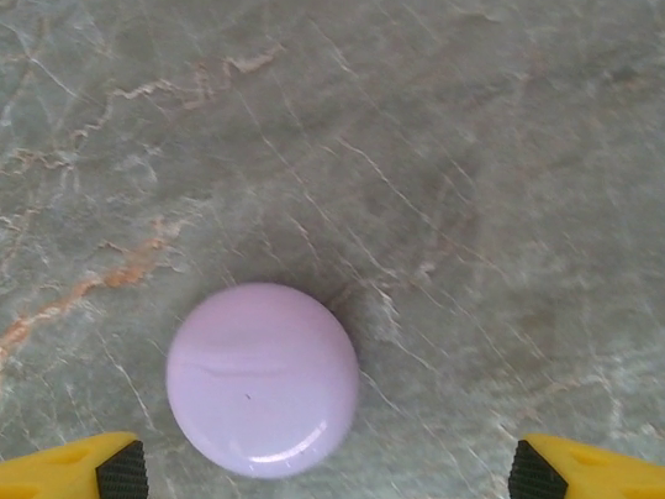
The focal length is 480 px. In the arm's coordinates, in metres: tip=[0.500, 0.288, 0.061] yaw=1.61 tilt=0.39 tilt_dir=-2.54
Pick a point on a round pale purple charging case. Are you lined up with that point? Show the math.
Round pale purple charging case: at (264, 371)
Where the gripper would land: (347, 411)
Error right in the picture ≈ -0.020 m
Error up in the picture ≈ 0.010 m
Picture right, in the arm's axes = (cos(yaw), sin(yaw)) = (cos(1.61), sin(1.61)) = (-0.039, 0.999)
Picture up, in the arm's axes = (-sin(yaw), cos(yaw)) = (-0.999, -0.039)
Move = error right * picture right + error up * picture up = -0.020 * (-0.039, 0.999) + 0.010 * (-0.999, -0.039) = (-0.009, -0.020) m
New position = tip + move = (0.500, 0.288) + (-0.009, -0.020) = (0.491, 0.268) m
Distance to move = sqrt((-0.009)^2 + (-0.020)^2) = 0.022 m
Lined up (within 0.02 m)? 0.022 >= 0.02, so no
